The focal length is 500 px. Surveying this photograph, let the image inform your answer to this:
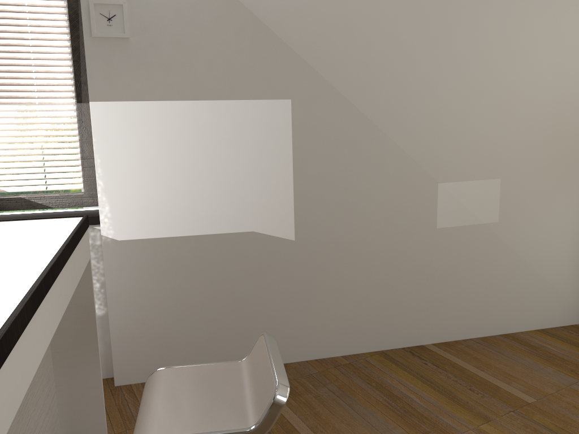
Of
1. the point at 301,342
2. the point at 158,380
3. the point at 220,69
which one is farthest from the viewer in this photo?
the point at 301,342

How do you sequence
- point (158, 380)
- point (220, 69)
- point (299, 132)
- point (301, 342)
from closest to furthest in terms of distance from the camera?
1. point (158, 380)
2. point (220, 69)
3. point (299, 132)
4. point (301, 342)

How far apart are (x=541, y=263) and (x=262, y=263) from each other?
2032 mm

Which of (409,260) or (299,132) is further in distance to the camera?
(409,260)

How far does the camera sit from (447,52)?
10.1 feet

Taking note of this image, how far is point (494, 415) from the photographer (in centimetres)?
264

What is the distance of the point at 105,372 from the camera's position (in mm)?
3051

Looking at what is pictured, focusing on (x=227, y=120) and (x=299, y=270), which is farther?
(x=299, y=270)

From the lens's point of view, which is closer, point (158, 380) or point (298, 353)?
point (158, 380)

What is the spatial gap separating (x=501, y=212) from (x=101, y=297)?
263 cm

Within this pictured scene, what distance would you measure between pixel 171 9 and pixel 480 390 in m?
2.72

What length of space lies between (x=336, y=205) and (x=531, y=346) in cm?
169

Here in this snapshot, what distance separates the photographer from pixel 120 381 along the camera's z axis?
2.97 meters

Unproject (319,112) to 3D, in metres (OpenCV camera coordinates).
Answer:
(0.18, -0.61, 2.95)

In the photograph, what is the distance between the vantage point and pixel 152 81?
269cm

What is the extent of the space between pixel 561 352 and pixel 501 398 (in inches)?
32.5

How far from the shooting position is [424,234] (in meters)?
3.29

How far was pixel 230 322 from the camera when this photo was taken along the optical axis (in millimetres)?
3070

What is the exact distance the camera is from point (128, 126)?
2705 millimetres

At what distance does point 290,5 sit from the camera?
279cm

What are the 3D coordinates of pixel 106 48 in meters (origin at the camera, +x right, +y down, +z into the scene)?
(-0.95, -0.87, 2.61)

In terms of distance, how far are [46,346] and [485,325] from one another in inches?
119

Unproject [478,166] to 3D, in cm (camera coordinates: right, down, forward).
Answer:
(124, -33, 329)
